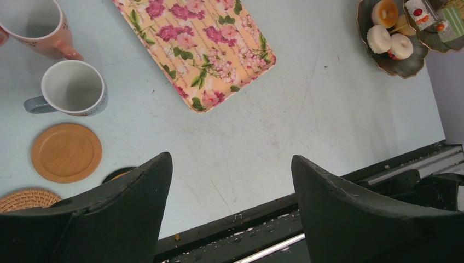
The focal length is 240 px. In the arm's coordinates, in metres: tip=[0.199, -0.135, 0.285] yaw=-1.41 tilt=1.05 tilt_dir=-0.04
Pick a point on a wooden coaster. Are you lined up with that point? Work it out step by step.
Wooden coaster: pixel (67, 147)
Going straight down, the gripper lands at: (179, 163)
Offset right in the picture ≈ -0.169 m
Offset up in the picture ≈ 0.023 m
Picture right, in the arm's axes = (cos(yaw), sin(yaw)) = (cos(-1.41), sin(-1.41)) = (0.160, -0.987)
Picture up, in the arm's axes = (-sin(yaw), cos(yaw)) = (0.987, 0.160)
Move = offset right · picture right + offset up · picture up = -0.169 · (0.160, -0.987) + 0.023 · (0.987, 0.160) = (-0.004, 0.170) m
Goal = tip + move = (0.199, -0.135) + (-0.004, 0.170) = (0.195, 0.035) m
Length of the move = √((-0.004)² + 0.170²) = 0.170 m
Lined up (within 0.02 m)? 0.170 ≥ 0.02, so no
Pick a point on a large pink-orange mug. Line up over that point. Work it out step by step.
Large pink-orange mug: pixel (34, 23)
Going straight down, the gripper lands at: (179, 163)
Offset right in the picture ≈ -0.205 m
Offset up in the picture ≈ 0.188 m
Picture right, in the arm's axes = (cos(yaw), sin(yaw)) = (cos(-1.41), sin(-1.41)) = (0.160, -0.987)
Picture up, in the arm's axes = (-sin(yaw), cos(yaw)) = (0.987, 0.160)
Move = offset right · picture right + offset up · picture up = -0.205 · (0.160, -0.987) + 0.188 · (0.987, 0.160) = (0.153, 0.232) m
Goal = tip + move = (0.199, -0.135) + (0.153, 0.232) = (0.352, 0.097) m
Length of the move = √(0.153² + 0.232²) = 0.278 m
Lined up before the move (within 0.02 m)? 0.278 ≥ 0.02, so no
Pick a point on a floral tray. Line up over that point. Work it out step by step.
Floral tray: pixel (200, 35)
Going straight down, the gripper lands at: (179, 163)
Offset right in the picture ≈ 0.032 m
Offset up in the picture ≈ 0.239 m
Picture right, in the arm's axes = (cos(yaw), sin(yaw)) = (cos(-1.41), sin(-1.41)) = (0.160, -0.987)
Picture up, in the arm's axes = (-sin(yaw), cos(yaw)) = (0.987, 0.160)
Move = offset right · picture right + offset up · picture up = 0.032 · (0.160, -0.987) + 0.239 · (0.987, 0.160) = (0.241, 0.007) m
Goal = tip + move = (0.199, -0.135) + (0.241, 0.007) = (0.440, -0.128) m
Length of the move = √(0.241² + 0.007²) = 0.241 m
Lined up before the move (within 0.02 m)? 0.241 ≥ 0.02, so no
